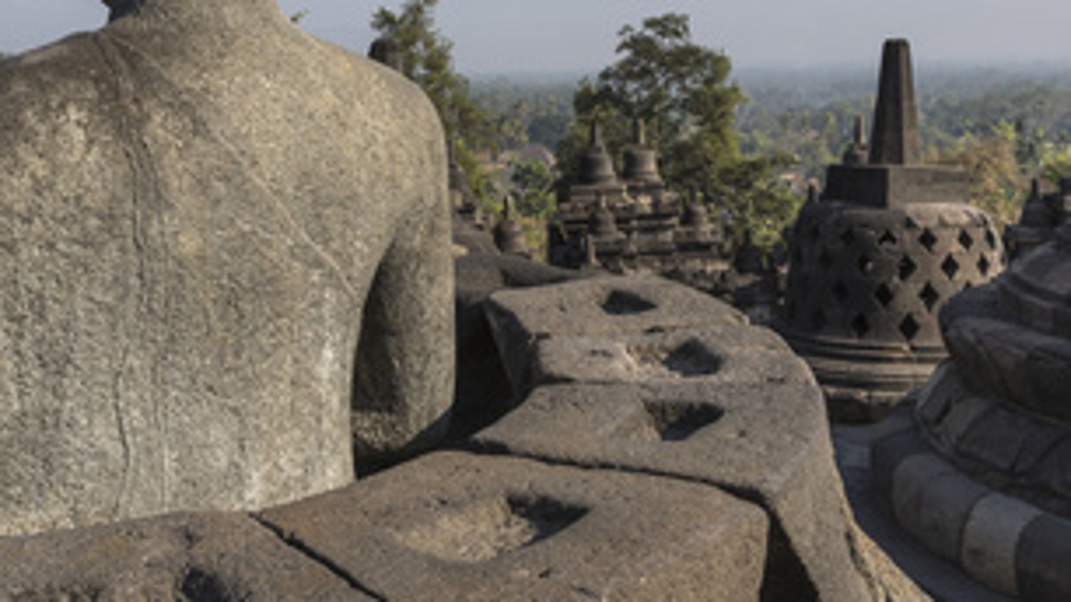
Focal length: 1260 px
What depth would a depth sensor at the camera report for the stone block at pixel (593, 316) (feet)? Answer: 6.4 ft
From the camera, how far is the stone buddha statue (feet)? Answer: 4.5 ft
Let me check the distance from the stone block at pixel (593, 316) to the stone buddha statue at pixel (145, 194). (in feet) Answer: 2.8 ft
